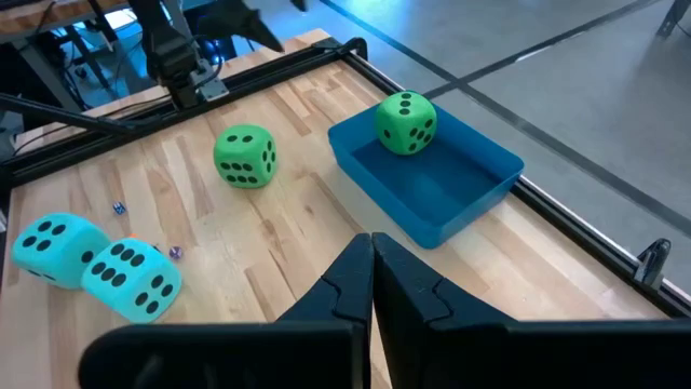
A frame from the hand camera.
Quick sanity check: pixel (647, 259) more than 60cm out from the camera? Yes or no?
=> no
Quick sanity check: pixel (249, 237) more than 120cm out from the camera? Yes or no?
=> no
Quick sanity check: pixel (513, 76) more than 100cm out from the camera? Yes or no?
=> yes
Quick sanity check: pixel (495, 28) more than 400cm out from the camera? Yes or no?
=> no
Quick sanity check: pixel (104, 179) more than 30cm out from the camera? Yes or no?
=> yes
